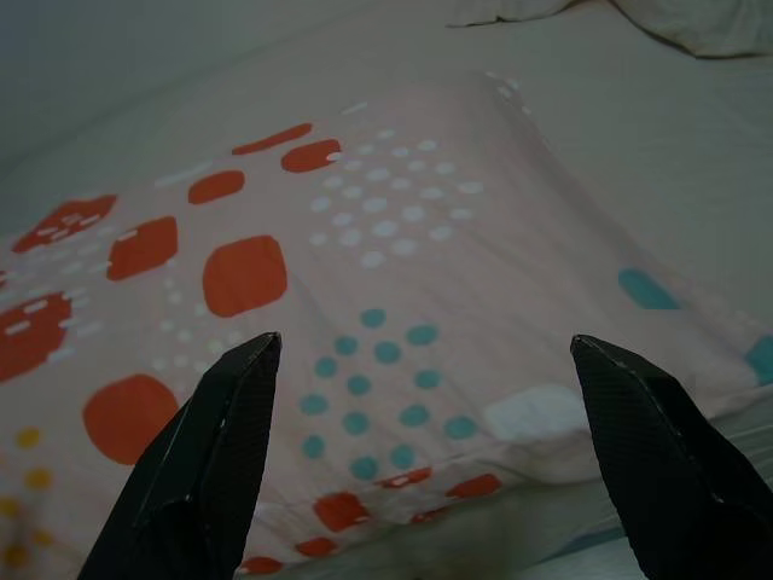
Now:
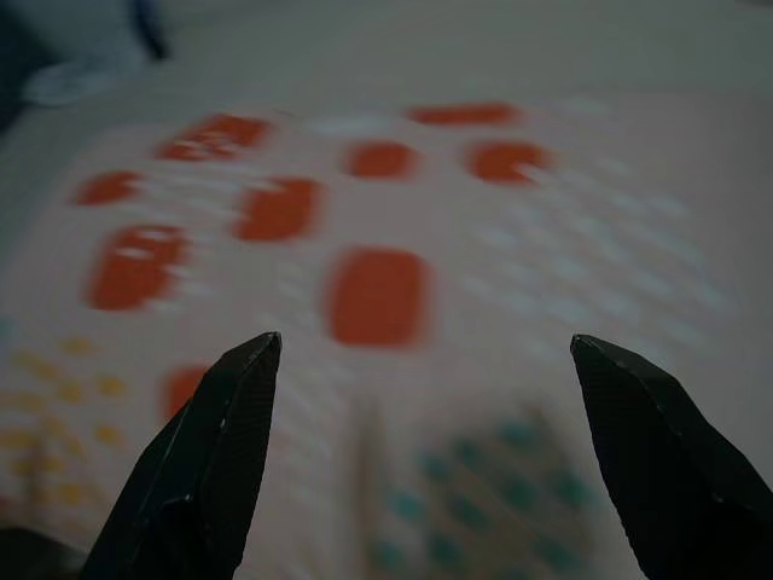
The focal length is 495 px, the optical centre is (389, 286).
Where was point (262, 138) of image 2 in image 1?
[110, 206]
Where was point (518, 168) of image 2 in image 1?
[324, 157]
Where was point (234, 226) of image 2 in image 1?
[107, 273]
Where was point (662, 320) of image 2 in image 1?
[448, 213]
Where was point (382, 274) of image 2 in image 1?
[245, 259]
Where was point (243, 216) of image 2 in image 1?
[113, 263]
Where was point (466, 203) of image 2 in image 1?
[294, 191]
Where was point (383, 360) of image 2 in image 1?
[265, 315]
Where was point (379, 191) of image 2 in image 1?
[224, 206]
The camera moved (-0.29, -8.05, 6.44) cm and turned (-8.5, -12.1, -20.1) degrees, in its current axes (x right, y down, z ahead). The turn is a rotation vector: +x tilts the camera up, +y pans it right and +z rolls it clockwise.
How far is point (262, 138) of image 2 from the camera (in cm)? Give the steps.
Same point in image 1: (110, 206)
Lens distortion: small
Without the rotation = (110, 206) rotated by (8.5, 12.1, 20.1) degrees = (277, 68)
Shift in y = 68 − 138 = -70 px
Pixels from centre = 68 − 286 = -218 px
Depth = (focal length × move down − pixels from centre × move ahead) / shift = (495 × (-8.05) − (-218) × 6.44) / (-70) = (-3984.75 − (-1403.92)) / (-70) = -2580.83 / (-70) = 36.9 cm
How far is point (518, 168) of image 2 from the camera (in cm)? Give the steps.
Same point in image 1: (324, 157)
Lens distortion: small
Without the rotation = (324, 157) rotated by (8.5, 12.1, 20.1) degrees = (491, 78)
Shift in y = 78 − 168 = -90 px
Pixels from centre = 78 − 286 = -208 px
Depth = (focal length × move down − pixels from centre × move ahead) / shift = (495 × (-8.05) − (-208) × 6.44) / (-90) = (-3984.75 − (-1339.52)) / (-90) = -2645.23 / (-90) = 29.4 cm
